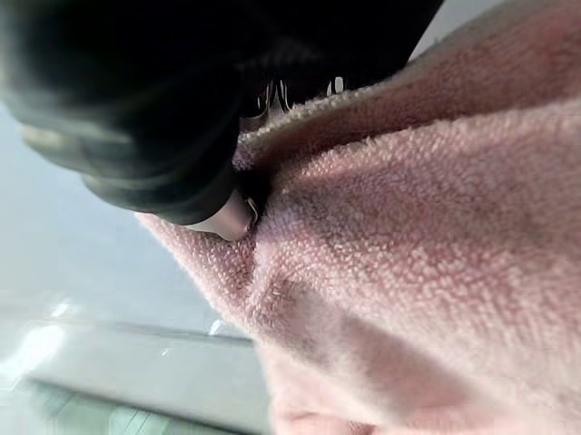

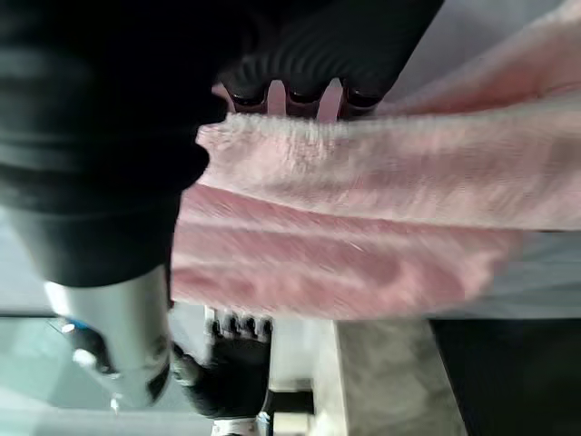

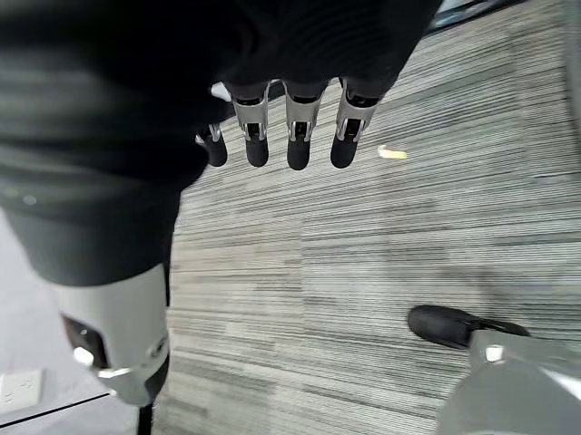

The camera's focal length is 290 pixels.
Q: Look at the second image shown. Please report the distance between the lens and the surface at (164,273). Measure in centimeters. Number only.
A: 7.3
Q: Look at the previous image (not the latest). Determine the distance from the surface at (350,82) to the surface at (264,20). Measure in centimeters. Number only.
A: 4.4
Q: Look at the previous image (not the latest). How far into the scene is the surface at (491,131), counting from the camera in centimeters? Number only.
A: 13.5
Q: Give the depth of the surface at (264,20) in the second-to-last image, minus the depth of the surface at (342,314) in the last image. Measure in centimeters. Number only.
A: -62.7
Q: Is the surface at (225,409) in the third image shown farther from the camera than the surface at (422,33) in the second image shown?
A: yes
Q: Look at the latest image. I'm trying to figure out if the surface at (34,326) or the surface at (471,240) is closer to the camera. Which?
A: surface at (471,240)
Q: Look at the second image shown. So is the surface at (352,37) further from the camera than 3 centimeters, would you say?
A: yes
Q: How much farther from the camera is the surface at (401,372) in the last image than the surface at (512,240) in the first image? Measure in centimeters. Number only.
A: 52.5
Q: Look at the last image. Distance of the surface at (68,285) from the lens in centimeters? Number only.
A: 6.3
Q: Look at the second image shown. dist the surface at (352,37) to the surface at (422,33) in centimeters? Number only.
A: 2.2
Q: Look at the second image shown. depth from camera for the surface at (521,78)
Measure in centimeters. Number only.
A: 14.0
